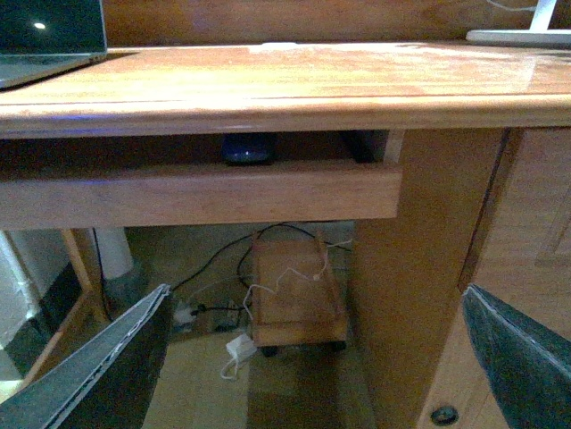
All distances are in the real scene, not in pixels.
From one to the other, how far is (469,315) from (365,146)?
0.266 metres

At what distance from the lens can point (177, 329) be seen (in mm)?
1280

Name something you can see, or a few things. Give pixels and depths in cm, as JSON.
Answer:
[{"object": "mouse", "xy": [247, 150], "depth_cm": 31.5}, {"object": "pull-out shelf", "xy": [197, 191], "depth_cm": 31.6}]

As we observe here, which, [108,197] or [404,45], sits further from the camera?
[404,45]

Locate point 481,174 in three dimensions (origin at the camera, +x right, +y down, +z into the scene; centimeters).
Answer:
(19.7, -4.5, 35.6)

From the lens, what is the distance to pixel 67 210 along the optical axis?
1.040ft

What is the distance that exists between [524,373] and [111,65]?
1.791 feet

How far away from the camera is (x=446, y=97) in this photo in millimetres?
287

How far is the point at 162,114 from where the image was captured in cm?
27.5

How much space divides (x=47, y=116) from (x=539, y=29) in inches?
30.71

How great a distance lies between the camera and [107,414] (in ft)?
0.231

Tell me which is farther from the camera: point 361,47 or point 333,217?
point 361,47

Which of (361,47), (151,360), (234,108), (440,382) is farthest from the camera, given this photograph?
(361,47)

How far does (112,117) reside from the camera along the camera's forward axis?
0.273 metres

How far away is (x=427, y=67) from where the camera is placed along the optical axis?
16.84 inches

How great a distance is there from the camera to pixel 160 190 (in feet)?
1.026

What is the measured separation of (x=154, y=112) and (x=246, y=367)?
103.1cm

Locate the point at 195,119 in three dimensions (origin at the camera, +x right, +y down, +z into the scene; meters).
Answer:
(-0.070, -0.078, 0.278)
